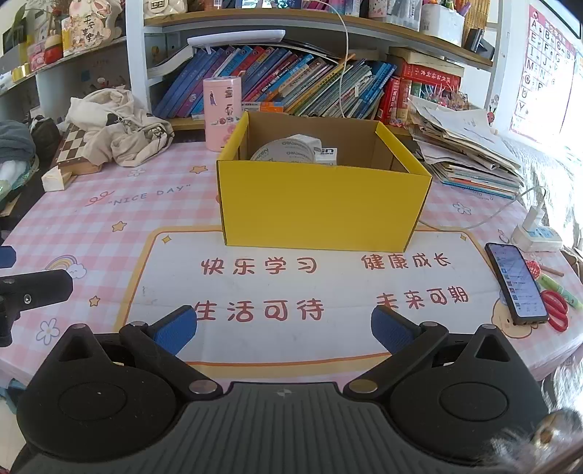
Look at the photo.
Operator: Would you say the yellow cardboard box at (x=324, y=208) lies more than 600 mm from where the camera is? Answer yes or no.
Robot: no
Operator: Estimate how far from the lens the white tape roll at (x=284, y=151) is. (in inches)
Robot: 13 in
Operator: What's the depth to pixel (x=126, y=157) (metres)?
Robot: 0.53 m
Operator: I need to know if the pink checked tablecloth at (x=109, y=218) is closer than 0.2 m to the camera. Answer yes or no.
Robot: no
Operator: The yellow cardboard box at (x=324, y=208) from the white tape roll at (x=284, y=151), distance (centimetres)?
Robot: 10 cm
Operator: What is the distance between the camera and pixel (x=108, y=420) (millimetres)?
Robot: 38 mm
